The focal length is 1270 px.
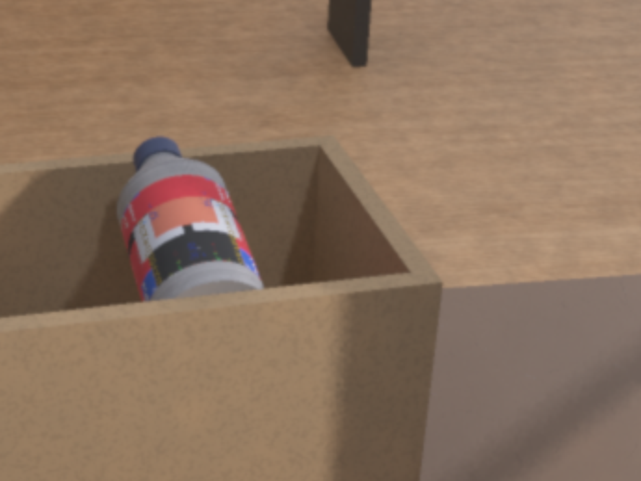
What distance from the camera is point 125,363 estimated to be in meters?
0.665

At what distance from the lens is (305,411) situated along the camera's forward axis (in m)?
0.715

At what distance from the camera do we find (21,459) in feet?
2.212

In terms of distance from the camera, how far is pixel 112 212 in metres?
0.830

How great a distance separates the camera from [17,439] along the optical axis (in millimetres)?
667

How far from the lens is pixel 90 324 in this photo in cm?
64.7

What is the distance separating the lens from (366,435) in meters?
0.737

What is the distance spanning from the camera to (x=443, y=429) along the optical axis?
864mm
